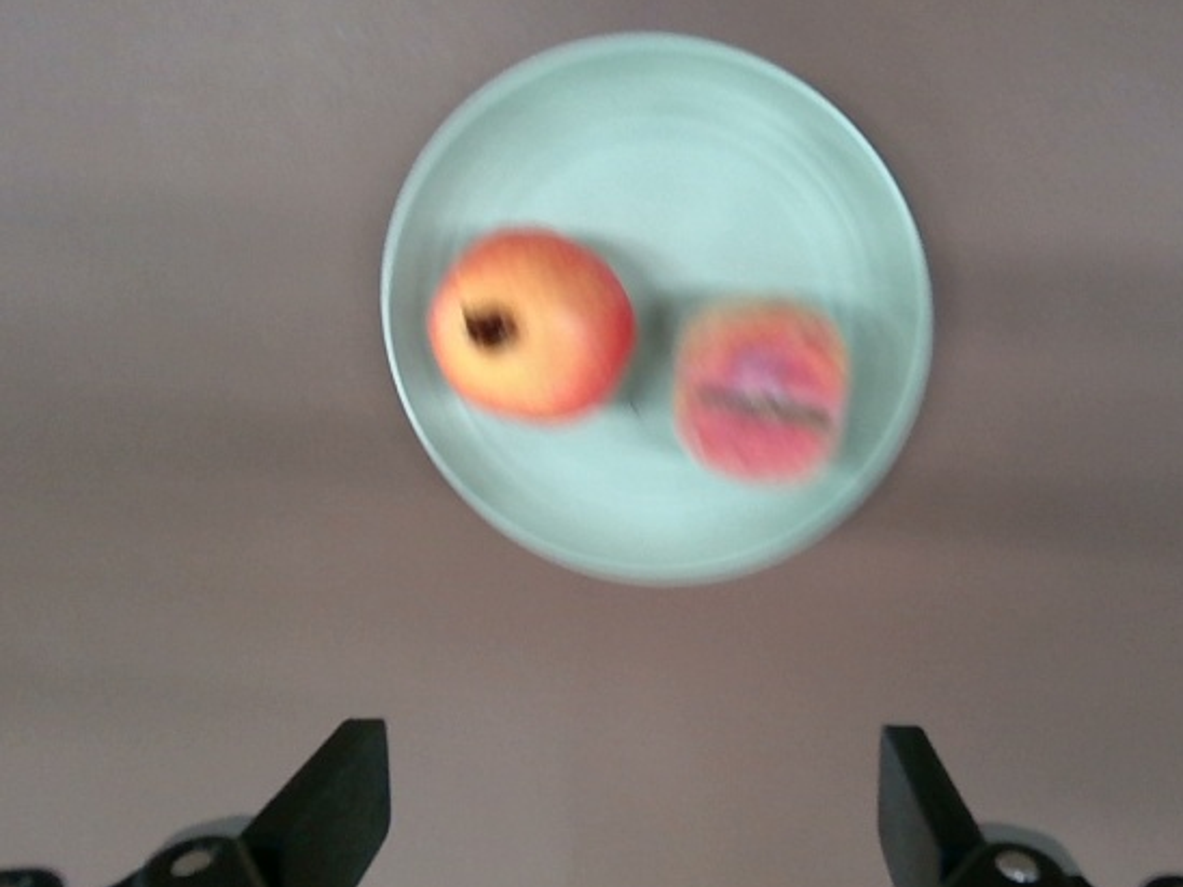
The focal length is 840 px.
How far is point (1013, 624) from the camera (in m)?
0.414
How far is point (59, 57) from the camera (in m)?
0.347
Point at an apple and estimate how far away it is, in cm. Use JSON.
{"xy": [529, 324], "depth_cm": 29.6}
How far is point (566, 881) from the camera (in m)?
0.484
